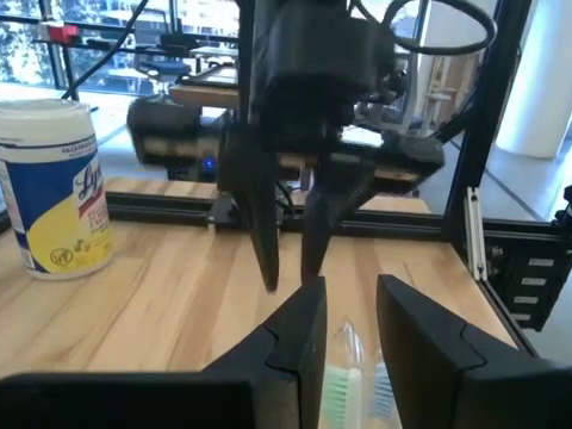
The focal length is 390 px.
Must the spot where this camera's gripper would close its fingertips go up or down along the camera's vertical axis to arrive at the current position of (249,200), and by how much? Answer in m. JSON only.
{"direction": "up", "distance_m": 0.028}

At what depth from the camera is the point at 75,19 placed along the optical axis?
422.4 centimetres

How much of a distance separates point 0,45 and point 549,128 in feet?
19.311

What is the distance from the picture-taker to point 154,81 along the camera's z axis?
4.413 metres

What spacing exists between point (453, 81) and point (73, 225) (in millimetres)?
3854

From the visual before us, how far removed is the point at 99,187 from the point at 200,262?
16.6 cm

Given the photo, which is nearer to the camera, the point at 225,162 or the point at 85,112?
the point at 225,162

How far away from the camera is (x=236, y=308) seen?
488 millimetres

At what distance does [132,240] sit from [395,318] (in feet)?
1.964

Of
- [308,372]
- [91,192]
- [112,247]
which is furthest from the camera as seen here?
[112,247]

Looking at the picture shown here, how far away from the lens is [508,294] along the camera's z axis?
693mm

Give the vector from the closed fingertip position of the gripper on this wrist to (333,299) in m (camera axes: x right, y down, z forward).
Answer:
(0.044, 0.093, 0.402)

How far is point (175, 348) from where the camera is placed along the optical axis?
42.4 centimetres

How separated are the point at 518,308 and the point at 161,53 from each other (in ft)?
13.781

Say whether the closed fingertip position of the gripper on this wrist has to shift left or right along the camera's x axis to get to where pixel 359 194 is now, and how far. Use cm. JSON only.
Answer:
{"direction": "right", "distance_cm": 2.6}

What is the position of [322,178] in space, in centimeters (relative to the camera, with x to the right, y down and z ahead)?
(2.1, -2.1, 22.1)

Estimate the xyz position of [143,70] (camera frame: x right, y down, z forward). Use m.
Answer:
(-1.556, -1.580, 4.388)

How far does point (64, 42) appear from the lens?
4.076 m

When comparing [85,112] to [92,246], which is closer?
[85,112]

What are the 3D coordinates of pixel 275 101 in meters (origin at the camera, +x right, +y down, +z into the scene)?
(-0.005, -0.062, 0.213)

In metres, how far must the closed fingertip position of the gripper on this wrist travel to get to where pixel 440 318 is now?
0.035

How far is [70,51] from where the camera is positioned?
425.3 centimetres

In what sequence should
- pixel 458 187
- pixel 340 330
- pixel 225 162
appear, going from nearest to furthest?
pixel 225 162, pixel 340 330, pixel 458 187

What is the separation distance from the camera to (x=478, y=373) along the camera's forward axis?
0.177 ft

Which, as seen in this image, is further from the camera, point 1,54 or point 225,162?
point 1,54

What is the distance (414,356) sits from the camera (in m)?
0.075
